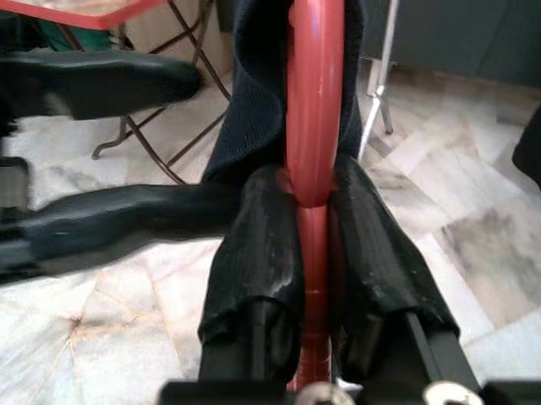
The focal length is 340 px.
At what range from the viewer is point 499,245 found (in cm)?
98.8

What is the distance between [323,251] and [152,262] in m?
1.020

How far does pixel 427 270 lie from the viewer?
6.8cm

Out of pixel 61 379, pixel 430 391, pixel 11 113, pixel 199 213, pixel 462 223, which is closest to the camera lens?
pixel 430 391

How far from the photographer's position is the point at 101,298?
0.942 metres

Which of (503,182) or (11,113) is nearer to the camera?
(11,113)

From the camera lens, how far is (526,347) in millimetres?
812

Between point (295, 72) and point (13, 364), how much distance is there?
3.589 ft

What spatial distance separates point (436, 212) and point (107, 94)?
1.106 meters

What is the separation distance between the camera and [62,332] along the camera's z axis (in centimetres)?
88.4

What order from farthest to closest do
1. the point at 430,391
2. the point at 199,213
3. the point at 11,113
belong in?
the point at 11,113
the point at 199,213
the point at 430,391

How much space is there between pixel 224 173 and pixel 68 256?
0.170ft

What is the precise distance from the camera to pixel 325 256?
0.072 meters

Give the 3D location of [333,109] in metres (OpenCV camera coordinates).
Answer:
(0.012, -0.017, 0.066)

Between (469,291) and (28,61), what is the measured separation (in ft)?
3.383

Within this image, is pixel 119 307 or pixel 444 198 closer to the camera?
pixel 119 307

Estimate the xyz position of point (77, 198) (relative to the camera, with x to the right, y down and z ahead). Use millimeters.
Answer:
(-60, 0, 104)

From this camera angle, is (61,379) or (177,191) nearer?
(177,191)

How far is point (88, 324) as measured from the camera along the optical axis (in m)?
0.895

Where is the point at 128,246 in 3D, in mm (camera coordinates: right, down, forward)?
(-44, 15, 104)

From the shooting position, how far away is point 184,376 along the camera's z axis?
80.1 centimetres

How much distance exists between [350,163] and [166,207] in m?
0.057

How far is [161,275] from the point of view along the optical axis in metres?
0.979
